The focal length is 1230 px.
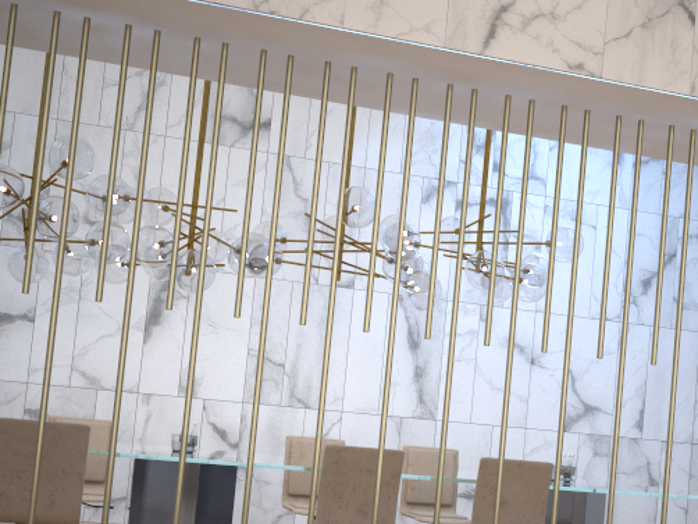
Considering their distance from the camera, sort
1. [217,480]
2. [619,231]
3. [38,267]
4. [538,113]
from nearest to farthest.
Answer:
[538,113] < [217,480] < [38,267] < [619,231]

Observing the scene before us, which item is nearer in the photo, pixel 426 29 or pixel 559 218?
pixel 426 29

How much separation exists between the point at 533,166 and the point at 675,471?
3.71 meters

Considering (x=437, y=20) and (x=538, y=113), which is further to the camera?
(x=538, y=113)

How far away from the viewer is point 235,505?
12078 millimetres

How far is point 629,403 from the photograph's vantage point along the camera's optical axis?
13173 millimetres

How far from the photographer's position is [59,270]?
14.3 ft

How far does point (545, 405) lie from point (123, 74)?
30.2ft

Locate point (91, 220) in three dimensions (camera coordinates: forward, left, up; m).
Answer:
(12.06, 2.43, 0.38)

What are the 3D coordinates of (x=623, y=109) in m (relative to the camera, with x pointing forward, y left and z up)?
(5.01, -1.12, 0.63)

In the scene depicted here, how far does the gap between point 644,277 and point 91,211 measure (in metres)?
5.86

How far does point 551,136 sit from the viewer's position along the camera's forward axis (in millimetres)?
5595

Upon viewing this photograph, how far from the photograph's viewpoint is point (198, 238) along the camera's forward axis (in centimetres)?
847

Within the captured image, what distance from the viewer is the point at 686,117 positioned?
503cm

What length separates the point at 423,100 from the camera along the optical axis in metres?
5.24

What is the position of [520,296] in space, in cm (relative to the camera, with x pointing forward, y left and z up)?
(858, -120, -24)

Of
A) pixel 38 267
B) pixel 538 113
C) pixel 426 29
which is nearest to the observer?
pixel 426 29

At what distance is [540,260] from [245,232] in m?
5.30

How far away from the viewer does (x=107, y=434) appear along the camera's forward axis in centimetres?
976

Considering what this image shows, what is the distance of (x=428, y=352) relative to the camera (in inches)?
500

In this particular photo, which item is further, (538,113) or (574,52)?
(538,113)

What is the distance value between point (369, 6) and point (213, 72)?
979 mm

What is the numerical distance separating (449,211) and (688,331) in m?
3.06
